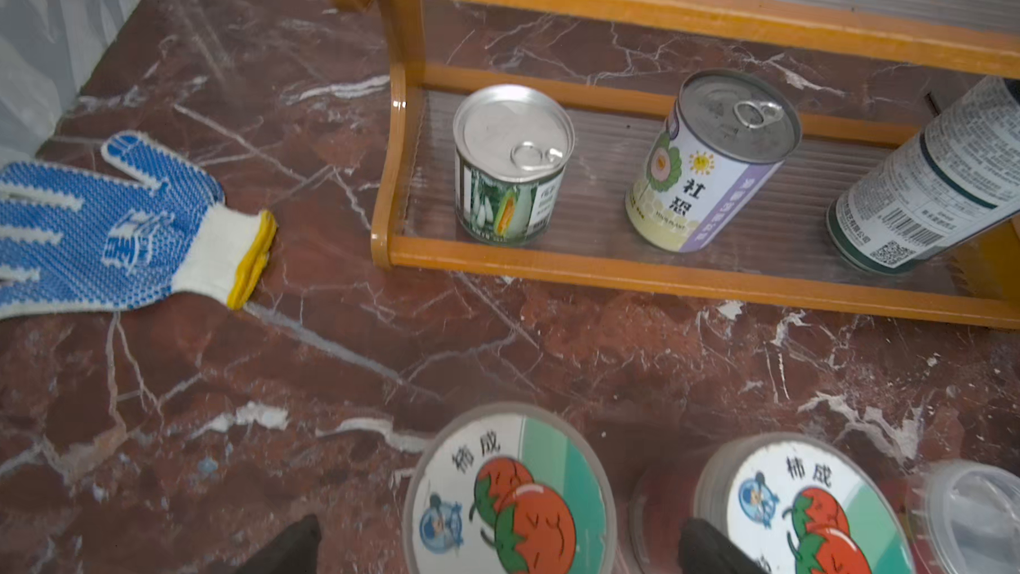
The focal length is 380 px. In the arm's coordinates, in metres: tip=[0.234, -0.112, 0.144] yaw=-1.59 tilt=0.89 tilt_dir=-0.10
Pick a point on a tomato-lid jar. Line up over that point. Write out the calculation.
Tomato-lid jar: at (511, 525)
Spot straight below the gripper: (482, 528)
Offset right in the picture: about 0.011 m
Offset up in the picture: about 0.000 m
Picture right, in the arm's axes = (cos(yaw), sin(yaw)) = (cos(-1.59), sin(-1.59)) = (-0.019, -1.000)
Picture up, in the arm's axes = (-sin(yaw), cos(yaw)) = (1.000, -0.019)
Move = offset right * picture right + offset up * picture up = 0.011 * (-0.019, -1.000) + 0.000 * (1.000, -0.019) = (0.000, -0.011) m
Goal = tip + move = (0.234, -0.112) + (0.000, -0.011) = (0.234, -0.123) m
Distance to move = sqrt(0.000^2 + (-0.011)^2) = 0.011 m
Lined up to begin with (within 0.02 m)? 0.011 < 0.02, so yes
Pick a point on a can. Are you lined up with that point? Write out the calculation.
Can: at (732, 128)
Spot straight below the gripper: (482, 528)
Offset right in the picture: about 0.144 m
Offset up in the picture: about 0.197 m
Picture right, in the arm's axes = (cos(yaw), sin(yaw)) = (cos(-1.59), sin(-1.59)) = (-0.019, -1.000)
Picture up, in the arm's axes = (-sin(yaw), cos(yaw)) = (1.000, -0.019)
Move = offset right * picture right + offset up * picture up = 0.144 * (-0.019, -1.000) + 0.197 * (1.000, -0.019) = (0.194, -0.148) m
Goal = tip + move = (0.234, -0.112) + (0.194, -0.148) = (0.428, -0.260) m
Distance to move = sqrt(0.194^2 + (-0.148)^2) = 0.244 m
Lined up (within 0.02 m)? 0.244 >= 0.02, so no
